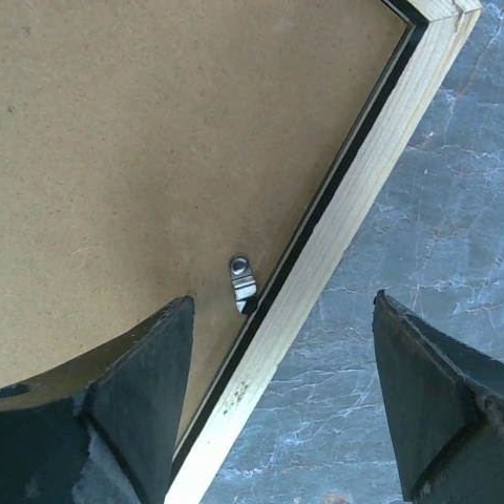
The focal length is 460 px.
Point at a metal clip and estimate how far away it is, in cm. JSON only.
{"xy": [238, 267], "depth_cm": 15.6}
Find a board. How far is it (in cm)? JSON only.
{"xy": [93, 142], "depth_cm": 12.7}
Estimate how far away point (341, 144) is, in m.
0.15
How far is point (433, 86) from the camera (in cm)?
14.6
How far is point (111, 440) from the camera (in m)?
0.08
